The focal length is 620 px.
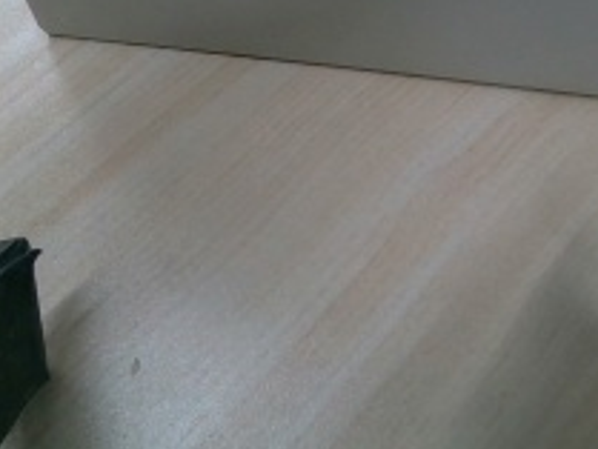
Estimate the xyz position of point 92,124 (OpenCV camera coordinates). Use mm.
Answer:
(-40, -19, 118)

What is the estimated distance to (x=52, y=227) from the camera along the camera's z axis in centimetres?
10.8

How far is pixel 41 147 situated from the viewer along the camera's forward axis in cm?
11.6

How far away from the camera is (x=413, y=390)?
0.10 m

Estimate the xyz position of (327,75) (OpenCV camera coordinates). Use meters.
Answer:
(0.006, -0.030, 0.124)

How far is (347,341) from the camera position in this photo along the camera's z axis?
0.10m

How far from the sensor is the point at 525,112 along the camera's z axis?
122 mm

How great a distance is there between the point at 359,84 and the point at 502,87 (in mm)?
28

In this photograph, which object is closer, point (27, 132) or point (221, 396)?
point (221, 396)

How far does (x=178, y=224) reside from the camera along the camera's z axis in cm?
10.9

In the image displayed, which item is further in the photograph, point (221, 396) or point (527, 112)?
point (527, 112)

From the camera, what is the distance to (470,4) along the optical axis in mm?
105

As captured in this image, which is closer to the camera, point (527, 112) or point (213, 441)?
point (213, 441)

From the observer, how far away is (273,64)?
0.12m

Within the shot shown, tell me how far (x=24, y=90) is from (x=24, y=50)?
10mm

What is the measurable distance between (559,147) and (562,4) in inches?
1.08

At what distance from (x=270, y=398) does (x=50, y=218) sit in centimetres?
5.0

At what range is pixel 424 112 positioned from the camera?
12.1 centimetres

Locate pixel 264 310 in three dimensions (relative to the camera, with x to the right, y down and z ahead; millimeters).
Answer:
(-6, 14, 103)

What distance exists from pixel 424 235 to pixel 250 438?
0.04 metres

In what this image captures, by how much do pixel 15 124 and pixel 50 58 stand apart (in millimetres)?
17
